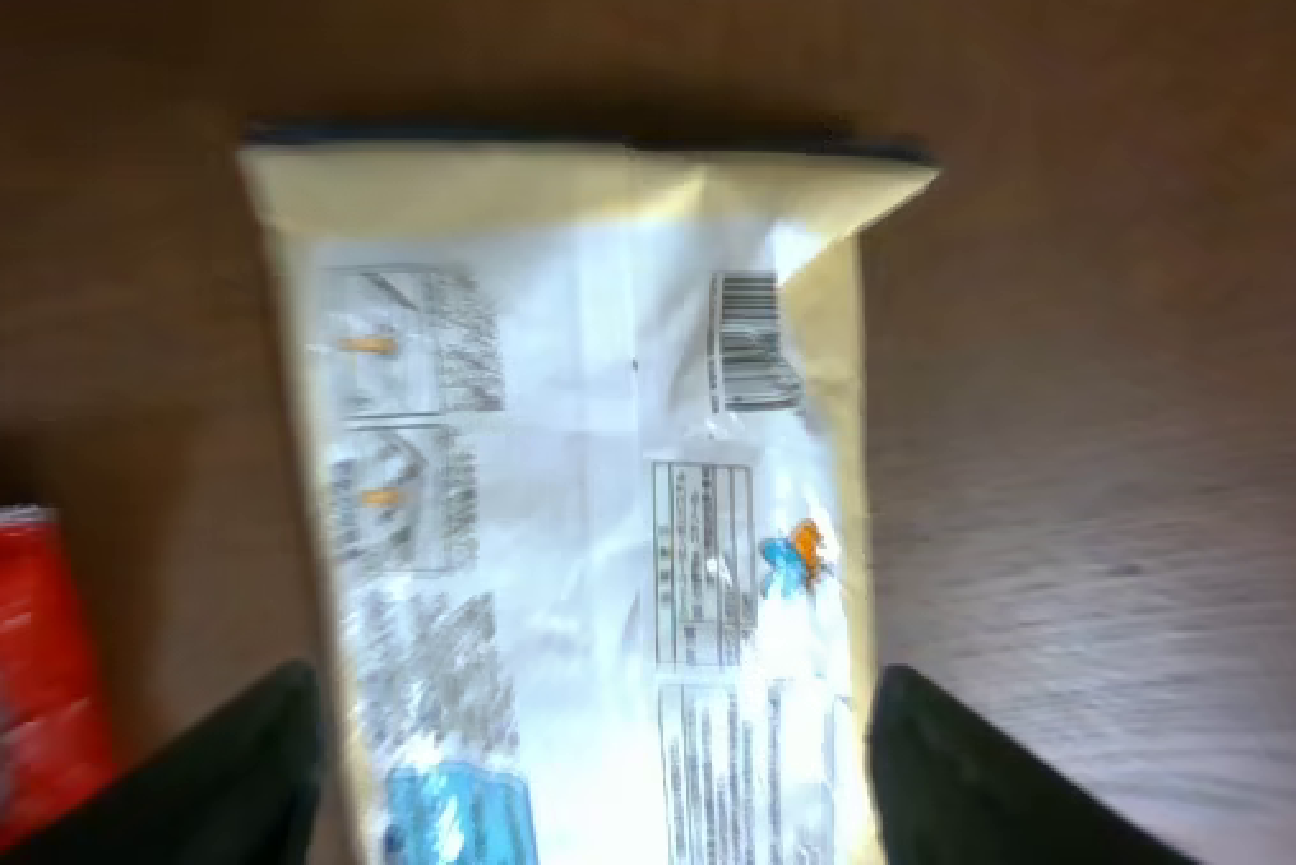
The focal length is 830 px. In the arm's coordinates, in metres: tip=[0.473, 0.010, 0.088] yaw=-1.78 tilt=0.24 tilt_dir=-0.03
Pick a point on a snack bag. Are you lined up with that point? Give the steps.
Snack bag: pixel (496, 496)
Spot straight below the gripper: (615, 471)
Error right in the image ≈ -0.027 m
Error up in the image ≈ -0.004 m
Image right, in the arm's axes = (cos(yaw), sin(yaw)) = (cos(-1.78), sin(-1.78)) = (-0.208, -0.978)
Image up, in the arm's axes = (-sin(yaw), cos(yaw)) = (0.978, -0.208)
Move = error right × image right + error up × image up = -0.027 × (-0.208, -0.978) + (-0.004) × (0.978, -0.208) = (0.002, 0.027) m
Target = tip + move = (0.473, 0.010) + (0.002, 0.027) = (0.475, 0.037) m
Distance to move = √(0.002² + 0.027²) = 0.027 m
Lined up (within 0.02 m)? 0.027 ≥ 0.02, so no
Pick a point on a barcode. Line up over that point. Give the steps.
Barcode: pixel (736, 317)
Spot straight below the gripper: (615, 471)
Error right in the image ≈ 0.025 m
Error up in the image ≈ 0.037 m
Image right, in the arm's axes = (cos(yaw), sin(yaw)) = (cos(-1.78), sin(-1.78)) = (-0.208, -0.978)
Image up, in the arm's axes = (-sin(yaw), cos(yaw)) = (0.978, -0.208)
Move = error right × image right + error up × image up = 0.025 × (-0.208, -0.978) + 0.037 × (0.978, -0.208) = (0.031, -0.032) m
Target = tip + move = (0.473, 0.010) + (0.031, -0.032) = (0.504, -0.022) m
Distance to move = √(0.031² + (-0.032)²) = 0.045 m
Lined up before moving (within 0.02 m)? 0.045 ≥ 0.02, so no
